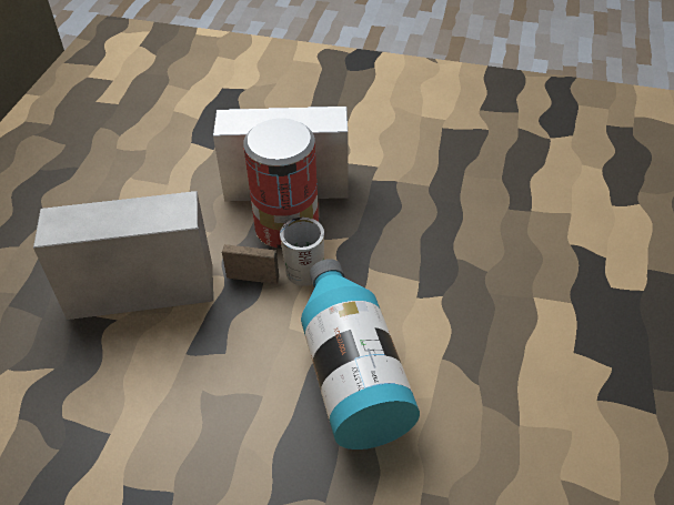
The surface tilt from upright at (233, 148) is 0°.
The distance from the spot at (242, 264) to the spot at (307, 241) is 7 cm.
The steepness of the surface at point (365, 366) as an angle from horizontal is 0°.
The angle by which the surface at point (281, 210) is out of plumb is 0°.
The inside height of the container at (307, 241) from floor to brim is 5 cm.
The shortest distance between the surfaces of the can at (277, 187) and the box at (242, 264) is 3 cm.
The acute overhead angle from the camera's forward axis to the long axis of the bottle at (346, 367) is 14°.
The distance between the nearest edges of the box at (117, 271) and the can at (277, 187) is 5 cm.
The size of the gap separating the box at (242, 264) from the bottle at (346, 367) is 4 cm.
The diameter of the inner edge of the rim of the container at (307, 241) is 3 cm.
